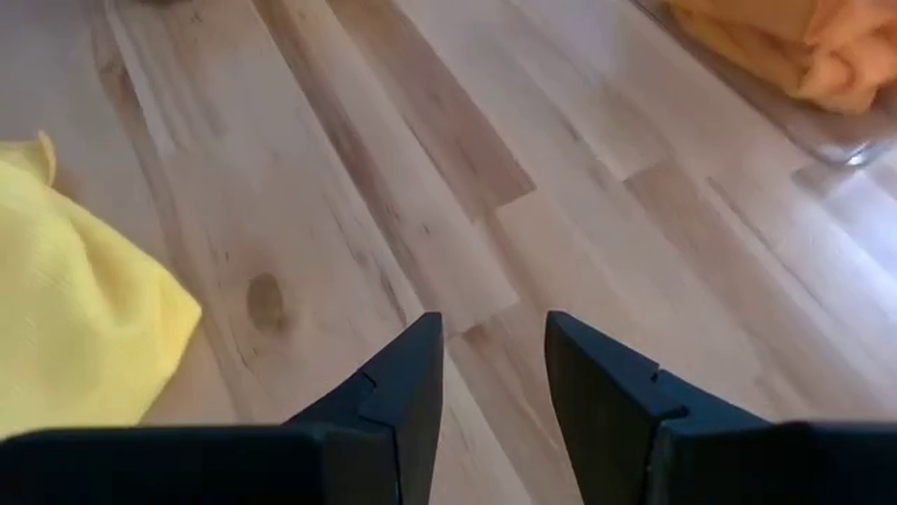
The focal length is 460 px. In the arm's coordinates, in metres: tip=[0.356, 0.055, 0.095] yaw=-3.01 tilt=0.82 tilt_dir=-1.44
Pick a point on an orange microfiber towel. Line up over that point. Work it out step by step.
Orange microfiber towel: pixel (815, 44)
Going straight down, the gripper lands at: (480, 400)
Error right in the picture ≈ 0.191 m
Error up in the picture ≈ 0.187 m
Picture right, in the arm's axes = (cos(yaw), sin(yaw)) = (cos(-3.01), sin(-3.01)) = (-0.991, -0.131)
Picture up, in the arm's axes = (-sin(yaw), cos(yaw)) = (0.131, -0.991)
Move = error right · picture right + error up · picture up = 0.191 · (-0.991, -0.131) + 0.187 · (0.131, -0.991) = (-0.165, -0.210) m
Target = tip + move = (0.356, 0.055) + (-0.165, -0.210) = (0.191, -0.155) m
Distance to move = √((-0.165)² + (-0.210)²) = 0.267 m
Already lined up (within 0.02 m)? 0.267 ≥ 0.02, so no
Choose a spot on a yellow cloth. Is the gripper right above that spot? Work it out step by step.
Yellow cloth: pixel (98, 310)
Going straight down, the gripper lands at: (480, 400)
Error right in the picture ≈ -0.149 m
Error up in the picture ≈ 0.025 m
Picture right, in the arm's axes = (cos(yaw), sin(yaw)) = (cos(-3.01), sin(-3.01)) = (-0.991, -0.131)
Picture up, in the arm's axes = (-sin(yaw), cos(yaw)) = (0.131, -0.991)
Move = error right · picture right + error up · picture up = -0.149 · (-0.991, -0.131) + 0.025 · (0.131, -0.991) = (0.151, -0.005) m
Target = tip + move = (0.356, 0.055) + (0.151, -0.005) = (0.507, 0.050) m
Distance to move = √(0.151² + (-0.005)²) = 0.151 m
Lined up (within 0.02 m)? 0.151 ≥ 0.02, so no
